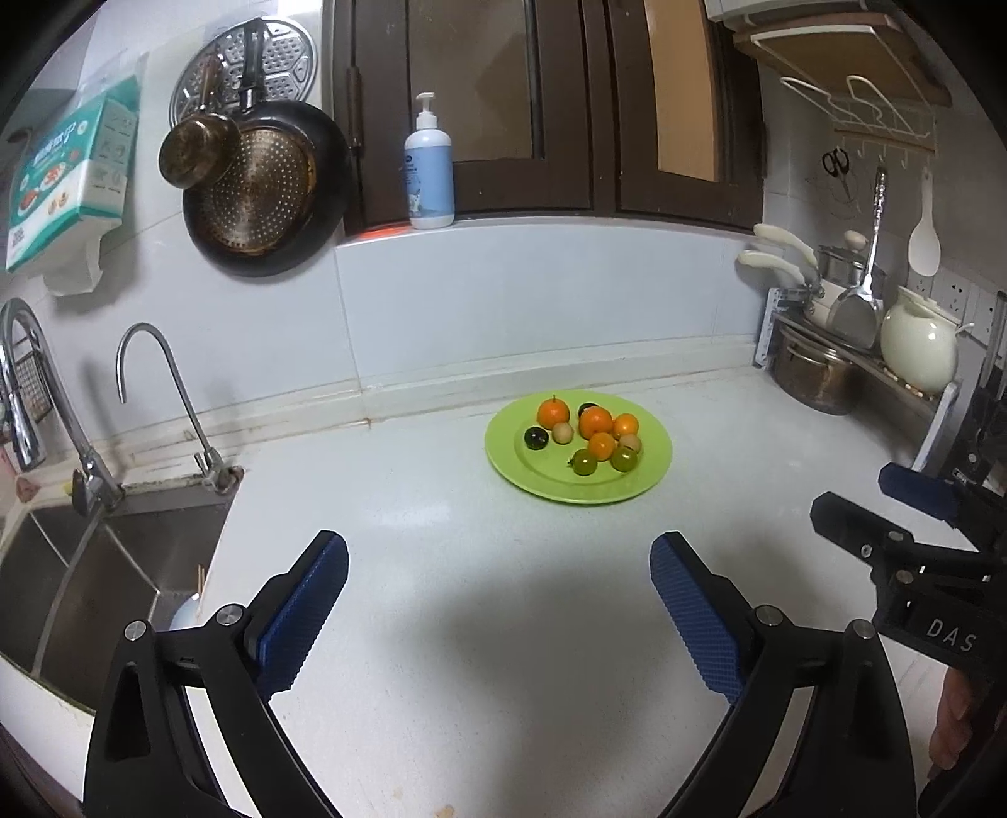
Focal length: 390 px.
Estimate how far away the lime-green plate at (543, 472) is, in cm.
44.9
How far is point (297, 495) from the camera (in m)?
0.398
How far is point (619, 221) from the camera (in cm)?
49.2
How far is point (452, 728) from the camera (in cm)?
19.8
